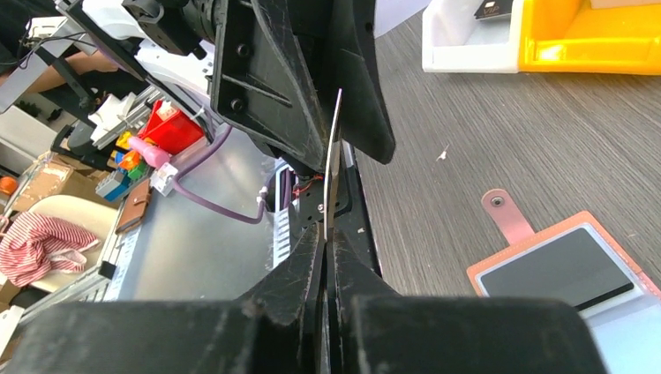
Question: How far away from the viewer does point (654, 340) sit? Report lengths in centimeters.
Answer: 22.2

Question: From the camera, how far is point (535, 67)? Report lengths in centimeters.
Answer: 37.0

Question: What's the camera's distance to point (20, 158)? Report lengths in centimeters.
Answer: 370.5

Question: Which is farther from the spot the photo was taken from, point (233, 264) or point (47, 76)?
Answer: point (47, 76)

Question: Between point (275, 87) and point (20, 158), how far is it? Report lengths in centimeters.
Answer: 462.2

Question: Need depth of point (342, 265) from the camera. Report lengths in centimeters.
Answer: 9.9

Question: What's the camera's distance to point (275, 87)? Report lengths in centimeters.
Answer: 19.5

